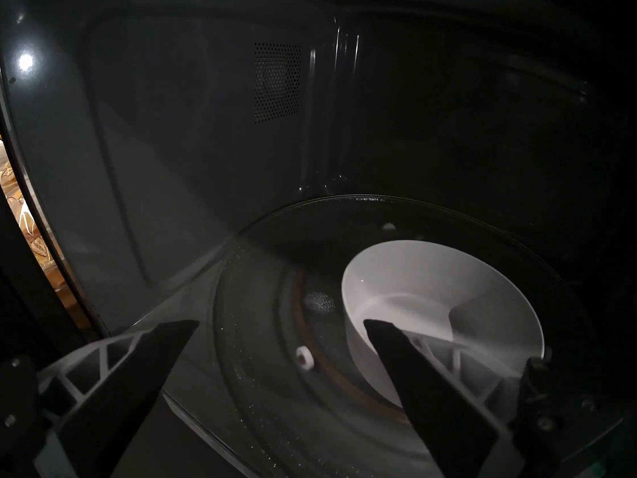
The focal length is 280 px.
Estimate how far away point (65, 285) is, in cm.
18.4
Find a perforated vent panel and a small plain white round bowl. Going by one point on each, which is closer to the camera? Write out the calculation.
Perforated vent panel: pixel (278, 82), depth ≈ 24.1 cm
Small plain white round bowl: pixel (442, 290), depth ≈ 19.6 cm
Depths: 19.6 < 24.1
Closer to the camera: small plain white round bowl
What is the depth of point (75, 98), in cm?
11.7
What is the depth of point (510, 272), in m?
0.242
